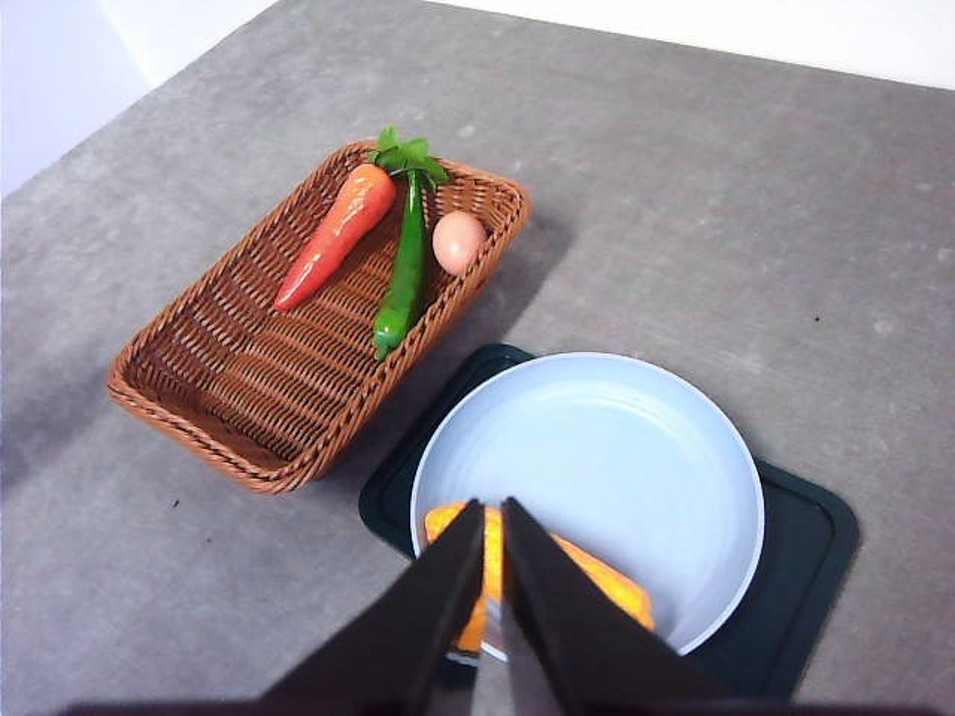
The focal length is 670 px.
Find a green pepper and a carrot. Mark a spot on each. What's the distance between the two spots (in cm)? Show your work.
Green pepper: at (403, 270), depth ≈ 51.3 cm
Carrot: at (336, 233), depth ≈ 53.8 cm
Difference across the image ≈ 6.6 cm
Depth difference = 53.8 − 51.3 = 2.5 cm
Total distance = √(difference across the image² + depth difference²) = √(6.6² + 2.5²) = 7.1 cm
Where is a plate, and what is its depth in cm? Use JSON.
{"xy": [597, 448], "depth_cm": 43.1}
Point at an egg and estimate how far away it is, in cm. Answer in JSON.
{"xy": [457, 240], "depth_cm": 50.7}
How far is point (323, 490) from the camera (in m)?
0.454
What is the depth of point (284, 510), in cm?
45.0
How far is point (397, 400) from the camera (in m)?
0.489
